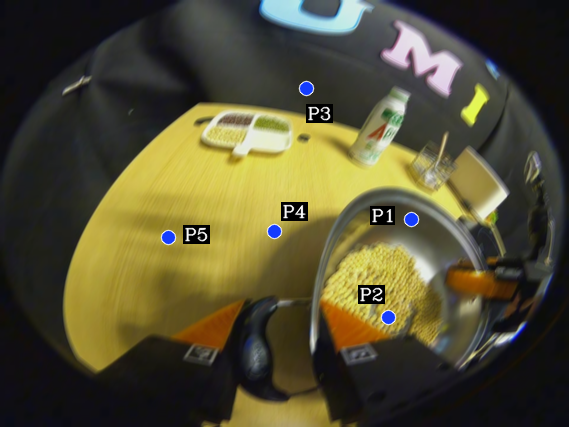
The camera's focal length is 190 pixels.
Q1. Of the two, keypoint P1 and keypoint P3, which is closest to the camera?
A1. Keypoint P1.

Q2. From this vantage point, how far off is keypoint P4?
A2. ~20.7 centimeters.

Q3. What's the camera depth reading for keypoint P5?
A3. ~16.6 centimeters.

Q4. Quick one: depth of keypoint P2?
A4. ~15.1 centimeters.

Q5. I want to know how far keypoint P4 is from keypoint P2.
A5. ~16.9 centimeters.

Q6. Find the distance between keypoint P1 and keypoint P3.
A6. ~50.4 centimeters.

